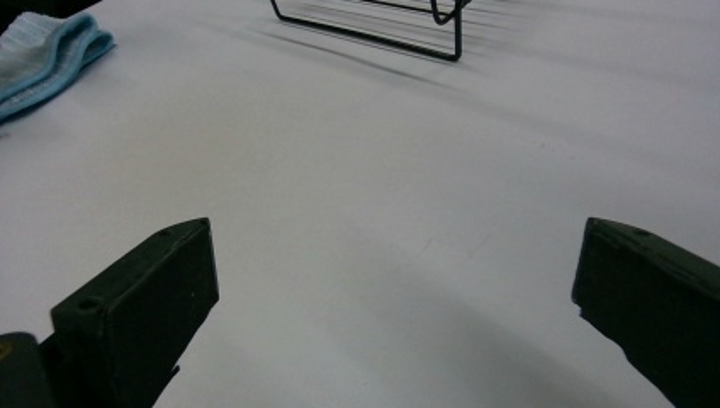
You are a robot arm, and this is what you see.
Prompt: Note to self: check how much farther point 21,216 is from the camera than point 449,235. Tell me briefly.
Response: Roughly 3.0 inches.

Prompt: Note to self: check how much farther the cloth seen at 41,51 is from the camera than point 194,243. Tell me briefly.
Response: Roughly 10.9 inches.

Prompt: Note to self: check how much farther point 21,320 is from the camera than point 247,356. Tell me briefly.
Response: Roughly 1.4 inches.

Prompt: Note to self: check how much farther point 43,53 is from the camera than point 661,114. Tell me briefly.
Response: Roughly 6.7 inches.

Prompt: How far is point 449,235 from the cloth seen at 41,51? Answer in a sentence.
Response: The distance is about 16.9 inches.

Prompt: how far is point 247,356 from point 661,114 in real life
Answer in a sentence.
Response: I'd say 9.0 inches.

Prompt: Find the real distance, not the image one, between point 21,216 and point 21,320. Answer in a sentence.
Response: It comes to 3.6 inches.

